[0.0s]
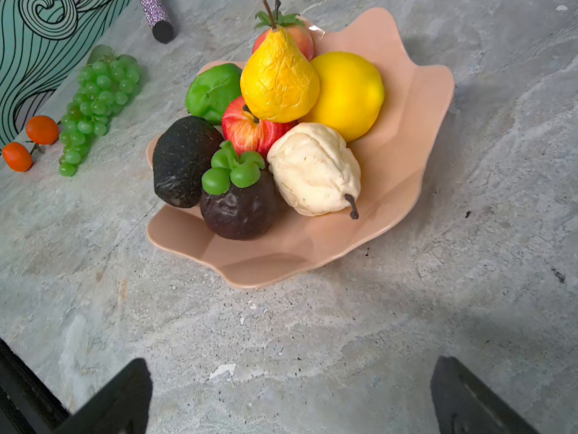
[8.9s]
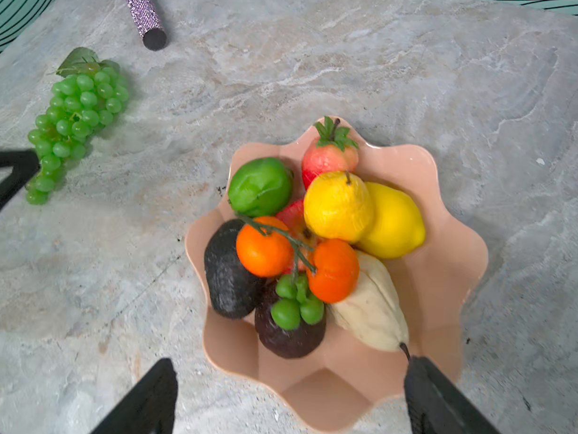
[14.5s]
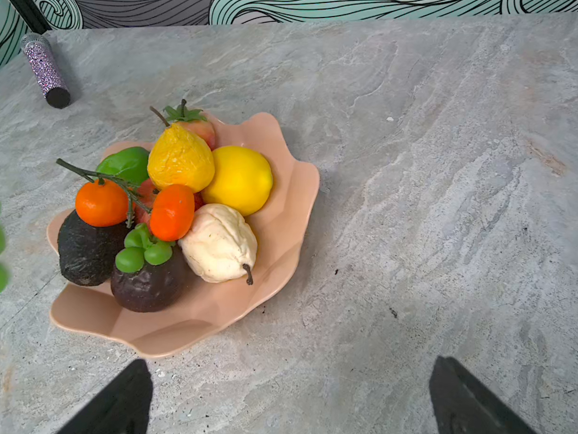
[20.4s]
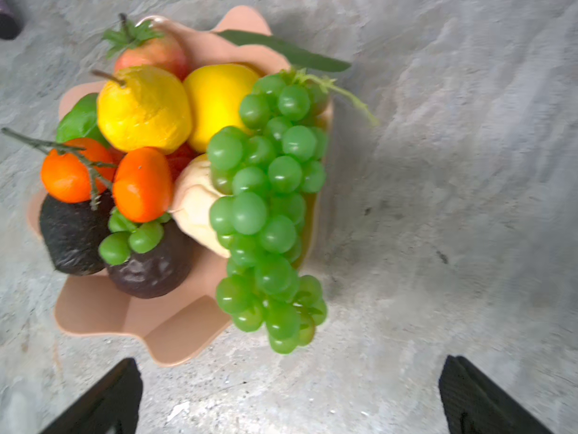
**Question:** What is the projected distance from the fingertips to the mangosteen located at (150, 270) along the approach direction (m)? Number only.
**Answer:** 0.108

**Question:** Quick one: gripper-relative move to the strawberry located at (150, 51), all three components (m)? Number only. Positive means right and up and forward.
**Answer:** (-0.100, 0.069, 0.192)

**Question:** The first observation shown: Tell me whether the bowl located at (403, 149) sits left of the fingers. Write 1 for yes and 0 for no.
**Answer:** 0

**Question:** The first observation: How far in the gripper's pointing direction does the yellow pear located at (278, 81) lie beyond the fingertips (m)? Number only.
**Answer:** 0.164

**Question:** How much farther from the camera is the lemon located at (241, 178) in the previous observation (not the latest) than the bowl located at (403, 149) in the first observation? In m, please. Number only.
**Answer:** 0.067

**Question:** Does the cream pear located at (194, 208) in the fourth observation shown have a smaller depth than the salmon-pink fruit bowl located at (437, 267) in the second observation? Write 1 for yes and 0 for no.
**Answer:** 1

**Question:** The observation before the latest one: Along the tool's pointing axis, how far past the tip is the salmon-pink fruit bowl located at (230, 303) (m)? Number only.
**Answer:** 0.132

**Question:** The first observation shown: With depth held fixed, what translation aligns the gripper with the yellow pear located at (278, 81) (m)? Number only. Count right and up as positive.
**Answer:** (-0.005, 0.054)

